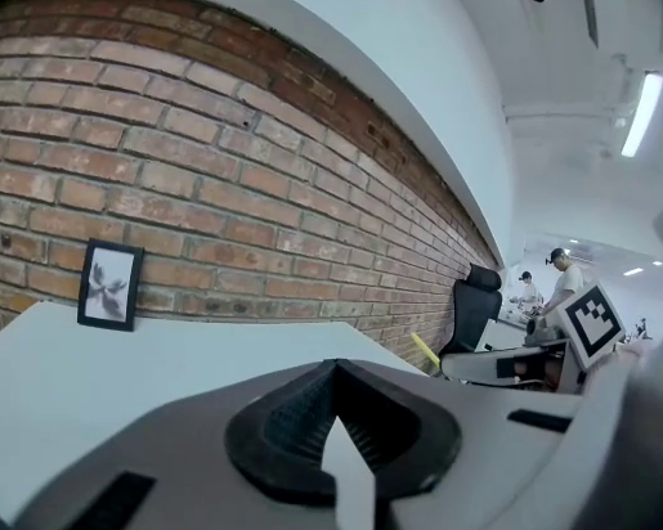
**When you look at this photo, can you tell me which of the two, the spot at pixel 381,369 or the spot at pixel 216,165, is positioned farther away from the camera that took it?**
spot at pixel 216,165

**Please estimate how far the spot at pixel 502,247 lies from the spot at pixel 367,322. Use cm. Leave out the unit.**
214.7

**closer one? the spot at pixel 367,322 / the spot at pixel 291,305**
spot at pixel 291,305

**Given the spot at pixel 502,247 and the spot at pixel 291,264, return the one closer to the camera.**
spot at pixel 291,264

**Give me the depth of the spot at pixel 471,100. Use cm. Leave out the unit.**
68.1

